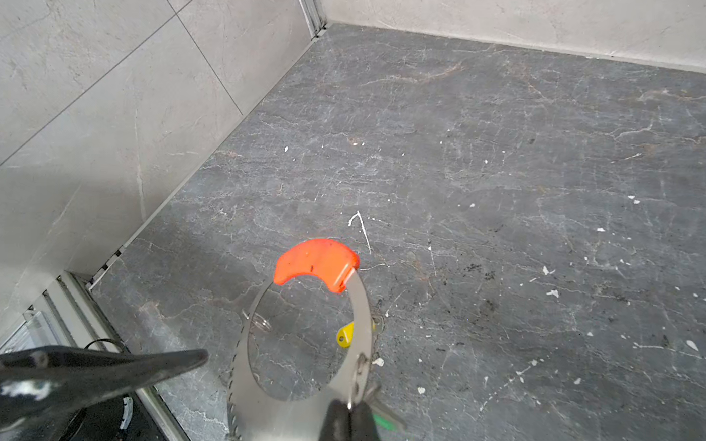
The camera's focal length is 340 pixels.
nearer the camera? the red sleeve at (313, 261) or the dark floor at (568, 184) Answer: red sleeve
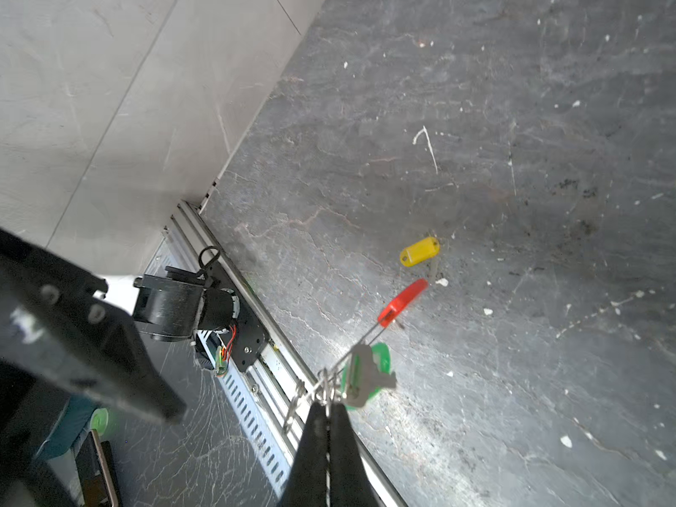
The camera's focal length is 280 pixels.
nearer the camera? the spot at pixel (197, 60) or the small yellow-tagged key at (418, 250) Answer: small yellow-tagged key at (418, 250)
